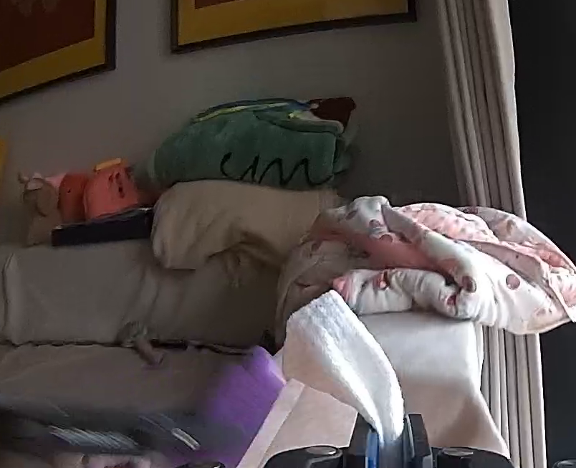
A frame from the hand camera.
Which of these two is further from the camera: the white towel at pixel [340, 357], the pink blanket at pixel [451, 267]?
The pink blanket
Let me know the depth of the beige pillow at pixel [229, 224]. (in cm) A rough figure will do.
About 118 cm
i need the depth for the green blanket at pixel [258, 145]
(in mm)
About 1192 mm
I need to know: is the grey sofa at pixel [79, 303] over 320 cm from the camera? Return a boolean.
False
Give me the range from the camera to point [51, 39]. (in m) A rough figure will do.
About 1.65 m
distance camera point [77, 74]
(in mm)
About 1625 mm
